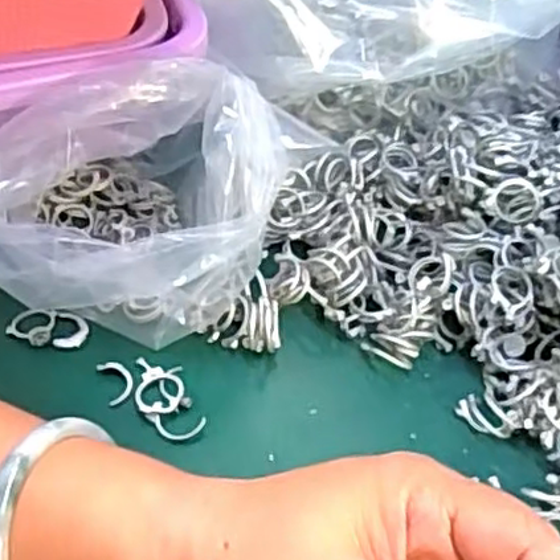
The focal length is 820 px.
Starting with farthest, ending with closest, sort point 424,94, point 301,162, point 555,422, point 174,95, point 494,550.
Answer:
point 424,94, point 301,162, point 174,95, point 555,422, point 494,550

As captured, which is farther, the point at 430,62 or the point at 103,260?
the point at 430,62

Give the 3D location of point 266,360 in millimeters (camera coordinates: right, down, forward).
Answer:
(-7, 40, 411)

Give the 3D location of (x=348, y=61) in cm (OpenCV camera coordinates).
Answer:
(3.7, -11.7, 44.0)

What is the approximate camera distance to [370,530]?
0.219 m

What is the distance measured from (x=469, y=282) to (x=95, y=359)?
0.189 m

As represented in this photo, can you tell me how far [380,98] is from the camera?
510mm

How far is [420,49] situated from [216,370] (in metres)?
0.202

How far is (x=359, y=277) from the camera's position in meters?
0.418

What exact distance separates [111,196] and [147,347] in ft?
0.336

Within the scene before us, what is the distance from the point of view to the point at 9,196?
0.400 meters

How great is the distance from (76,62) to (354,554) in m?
0.297

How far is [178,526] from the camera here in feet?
0.758

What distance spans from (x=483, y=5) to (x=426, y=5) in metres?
0.030

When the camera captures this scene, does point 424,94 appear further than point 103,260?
Yes

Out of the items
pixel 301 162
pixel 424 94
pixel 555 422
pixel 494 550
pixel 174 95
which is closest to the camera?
pixel 494 550

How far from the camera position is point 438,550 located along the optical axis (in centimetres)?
22.1

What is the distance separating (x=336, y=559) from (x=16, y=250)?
233 millimetres

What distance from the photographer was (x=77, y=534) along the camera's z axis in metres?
0.242

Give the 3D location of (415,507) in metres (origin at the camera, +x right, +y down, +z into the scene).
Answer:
(0.036, 0.061, 0.221)

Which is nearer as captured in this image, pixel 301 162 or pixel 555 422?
pixel 555 422

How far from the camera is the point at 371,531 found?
21.9cm

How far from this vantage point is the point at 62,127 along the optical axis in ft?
1.280
